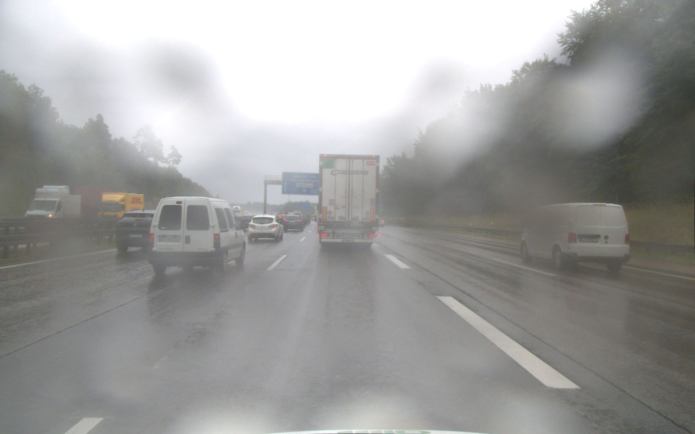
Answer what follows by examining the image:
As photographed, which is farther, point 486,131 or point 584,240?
point 486,131

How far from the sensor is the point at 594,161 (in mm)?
51344

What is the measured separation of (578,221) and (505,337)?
10.2m

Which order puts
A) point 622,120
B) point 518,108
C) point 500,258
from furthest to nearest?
point 518,108 > point 622,120 > point 500,258

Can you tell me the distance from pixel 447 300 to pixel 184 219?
6754 mm

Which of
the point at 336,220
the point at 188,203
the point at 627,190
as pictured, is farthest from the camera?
the point at 627,190

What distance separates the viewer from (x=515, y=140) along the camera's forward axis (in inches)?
2591

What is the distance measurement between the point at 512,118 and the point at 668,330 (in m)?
58.7

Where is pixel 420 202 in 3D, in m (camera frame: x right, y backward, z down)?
(2.86, -24.82, -0.44)

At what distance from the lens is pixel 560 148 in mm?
54546

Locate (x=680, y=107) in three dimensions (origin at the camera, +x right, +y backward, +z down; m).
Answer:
(20.84, -37.22, -6.46)

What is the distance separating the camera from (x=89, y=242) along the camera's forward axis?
25.4 metres

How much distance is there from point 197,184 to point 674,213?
2589cm

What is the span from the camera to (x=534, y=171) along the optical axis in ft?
219

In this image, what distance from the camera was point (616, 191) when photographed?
4950 centimetres

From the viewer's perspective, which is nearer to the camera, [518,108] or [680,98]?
[680,98]

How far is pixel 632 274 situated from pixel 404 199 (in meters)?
10.8

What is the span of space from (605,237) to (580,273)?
1.24m

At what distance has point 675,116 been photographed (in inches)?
1471

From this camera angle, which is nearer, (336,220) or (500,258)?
(500,258)

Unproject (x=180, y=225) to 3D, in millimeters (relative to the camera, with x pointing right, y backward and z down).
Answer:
(-4090, -13829, 282)

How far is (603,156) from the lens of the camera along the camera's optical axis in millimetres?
48794

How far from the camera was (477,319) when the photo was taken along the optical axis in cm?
861
